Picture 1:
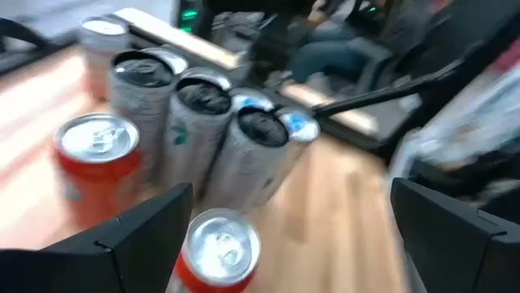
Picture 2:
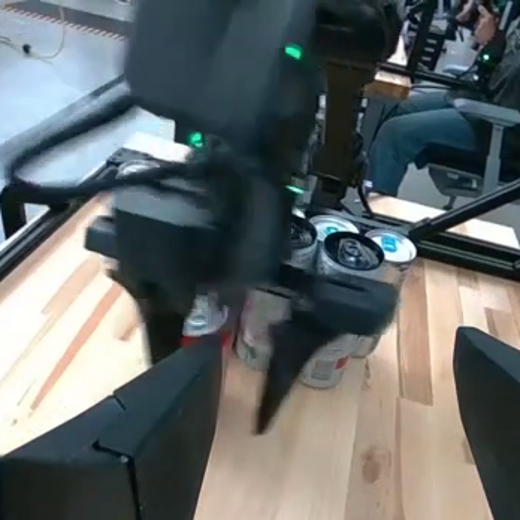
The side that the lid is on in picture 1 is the left.
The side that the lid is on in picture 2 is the right.
